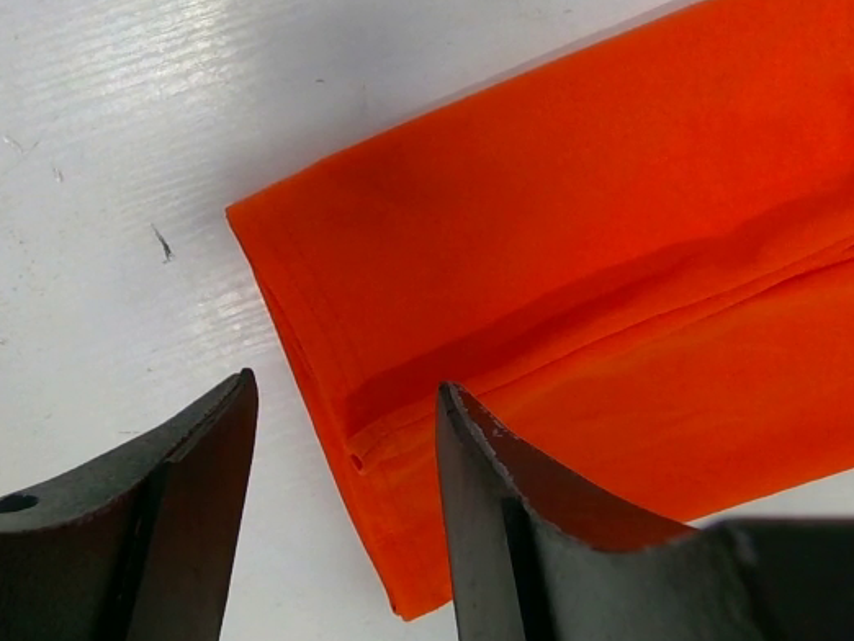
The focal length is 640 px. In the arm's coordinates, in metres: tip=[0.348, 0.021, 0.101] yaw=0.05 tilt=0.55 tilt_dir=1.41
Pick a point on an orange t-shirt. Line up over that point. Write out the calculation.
Orange t-shirt: at (637, 239)
Spot straight below the gripper: (327, 292)
Offset right in the image ≈ 0.115 m
Offset up in the image ≈ 0.015 m
Image right, in the arm's axes = (cos(yaw), sin(yaw)) = (cos(0.05), sin(0.05)) = (0.999, 0.050)
Image up, in the arm's axes = (-sin(yaw), cos(yaw)) = (-0.050, 0.999)
Move = offset right × image right + offset up × image up = 0.115 × (0.999, 0.050) + 0.015 × (-0.050, 0.999) = (0.114, 0.021) m
Goal = tip + move = (0.348, 0.021) + (0.114, 0.021) = (0.462, 0.042) m
Distance to move = √(0.114² + 0.021²) = 0.116 m
Already lined up (within 0.02 m)? 0.116 ≥ 0.02, so no
